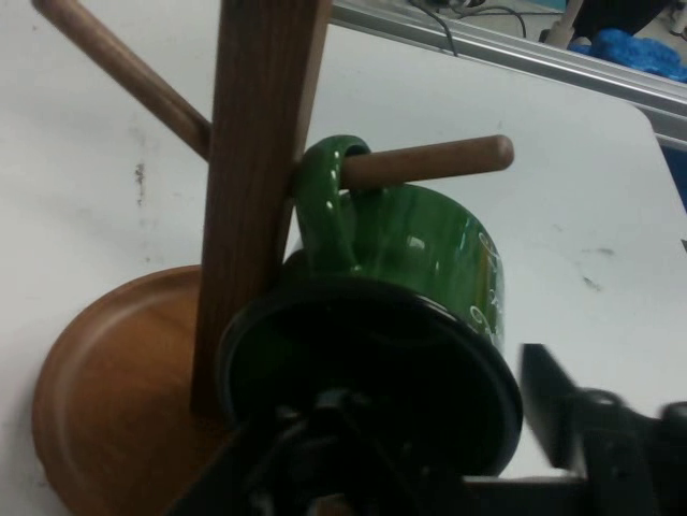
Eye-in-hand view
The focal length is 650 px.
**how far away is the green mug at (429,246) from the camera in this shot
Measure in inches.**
8 inches.

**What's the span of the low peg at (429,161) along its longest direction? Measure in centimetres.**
5 centimetres.

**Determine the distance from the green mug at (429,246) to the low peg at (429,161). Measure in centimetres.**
3 centimetres.

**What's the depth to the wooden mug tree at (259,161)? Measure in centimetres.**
18 centimetres.

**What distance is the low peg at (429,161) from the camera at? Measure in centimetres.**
17 centimetres.

